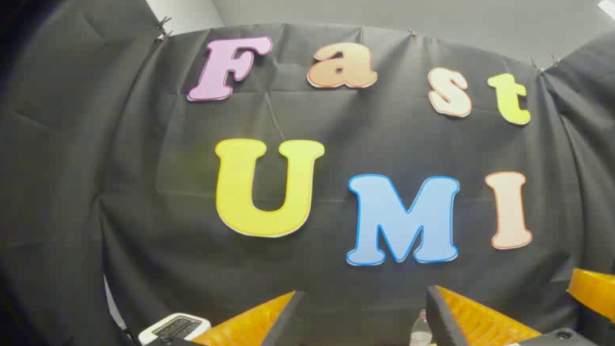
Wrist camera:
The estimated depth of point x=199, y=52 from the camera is 88 centimetres.
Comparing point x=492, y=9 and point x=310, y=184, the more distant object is point x=492, y=9.
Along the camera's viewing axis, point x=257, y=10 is 174 centimetres out.
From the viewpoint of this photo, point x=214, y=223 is 72 centimetres away.
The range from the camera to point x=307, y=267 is 69 centimetres.
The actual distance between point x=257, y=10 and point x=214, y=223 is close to 202 centimetres.
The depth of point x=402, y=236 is 67 centimetres.
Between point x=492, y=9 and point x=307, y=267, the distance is 233 centimetres.
